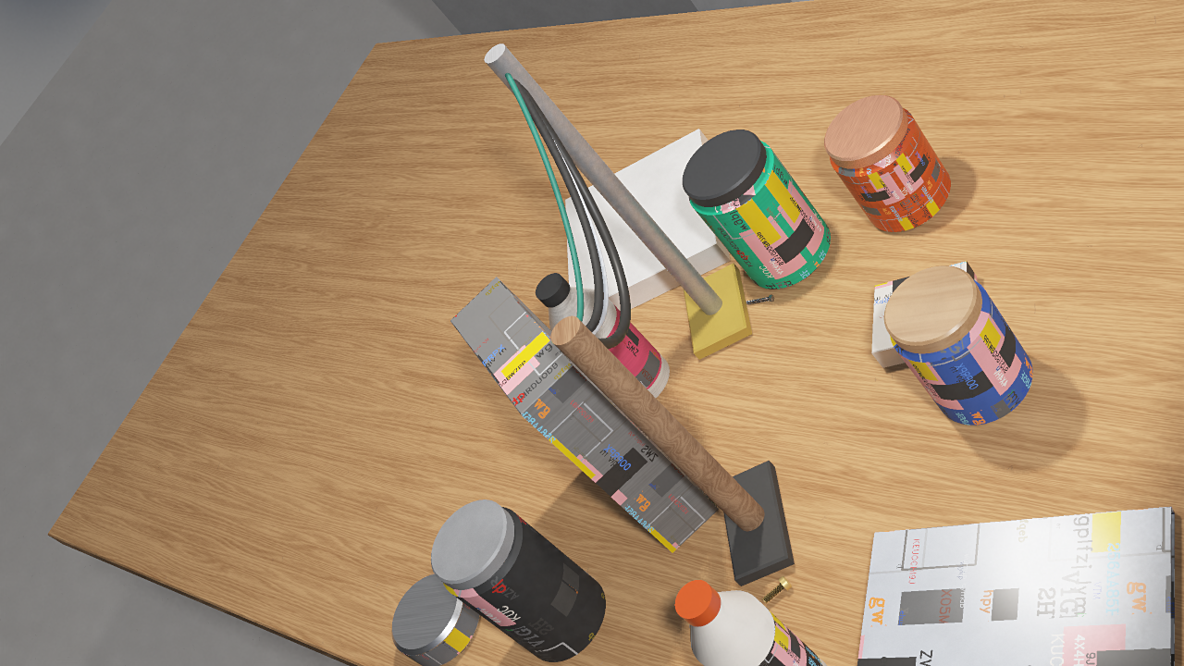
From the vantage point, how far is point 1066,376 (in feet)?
3.70

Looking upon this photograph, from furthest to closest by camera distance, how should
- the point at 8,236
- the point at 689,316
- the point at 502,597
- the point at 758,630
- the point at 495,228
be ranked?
the point at 8,236 → the point at 495,228 → the point at 689,316 → the point at 502,597 → the point at 758,630

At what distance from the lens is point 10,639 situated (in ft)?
10.57

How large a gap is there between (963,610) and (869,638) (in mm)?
75

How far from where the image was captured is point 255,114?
4131 millimetres

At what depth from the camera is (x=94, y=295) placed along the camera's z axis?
4.03 m

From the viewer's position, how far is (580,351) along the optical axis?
1031mm

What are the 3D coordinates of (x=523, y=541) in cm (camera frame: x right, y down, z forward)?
(-5.7, 17.2, 117.4)

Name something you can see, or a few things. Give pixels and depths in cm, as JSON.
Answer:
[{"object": "box", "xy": [580, 416], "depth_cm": 113.6}, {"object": "jar", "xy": [958, 345], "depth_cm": 107.5}]

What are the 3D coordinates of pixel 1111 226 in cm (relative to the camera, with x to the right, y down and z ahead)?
(43.3, -8.9, 118.9)

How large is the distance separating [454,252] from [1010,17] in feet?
2.28

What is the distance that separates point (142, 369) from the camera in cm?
361.3

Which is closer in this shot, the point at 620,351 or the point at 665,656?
the point at 665,656

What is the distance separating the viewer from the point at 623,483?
118.9 centimetres

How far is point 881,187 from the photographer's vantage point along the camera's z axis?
1.27 metres

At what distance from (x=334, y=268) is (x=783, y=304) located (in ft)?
2.41

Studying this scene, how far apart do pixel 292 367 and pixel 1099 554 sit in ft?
3.52
